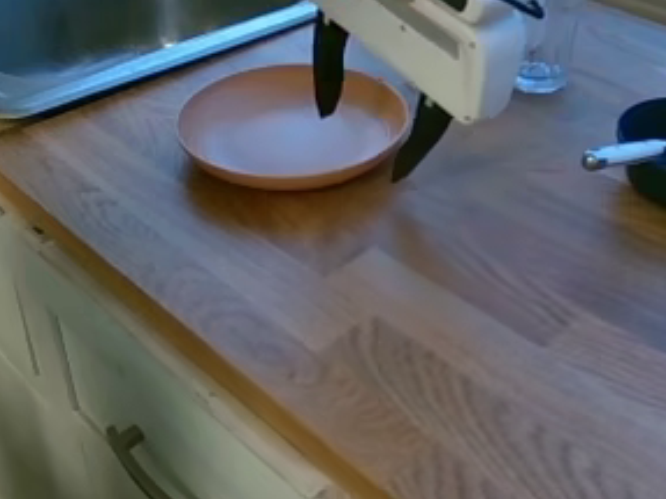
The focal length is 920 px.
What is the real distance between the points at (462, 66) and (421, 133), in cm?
7.8
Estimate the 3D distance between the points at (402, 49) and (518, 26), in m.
0.085
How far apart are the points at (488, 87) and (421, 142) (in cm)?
9.4
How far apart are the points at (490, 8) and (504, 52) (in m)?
0.038
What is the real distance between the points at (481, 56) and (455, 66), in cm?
3.0
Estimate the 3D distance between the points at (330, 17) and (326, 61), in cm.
3.8
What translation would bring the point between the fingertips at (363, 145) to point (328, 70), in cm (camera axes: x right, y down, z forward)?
-2.6, -5.6, -1.9
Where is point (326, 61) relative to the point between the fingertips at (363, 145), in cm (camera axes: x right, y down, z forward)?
-2.8, -6.3, -2.1
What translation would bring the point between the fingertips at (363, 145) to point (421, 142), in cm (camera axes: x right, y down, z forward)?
4.3, -0.1, -6.2
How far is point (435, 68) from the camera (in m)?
0.604
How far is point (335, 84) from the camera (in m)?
0.712
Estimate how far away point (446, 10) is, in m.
0.566
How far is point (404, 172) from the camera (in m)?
0.681
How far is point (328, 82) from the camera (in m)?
0.703
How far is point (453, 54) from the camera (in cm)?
58.8
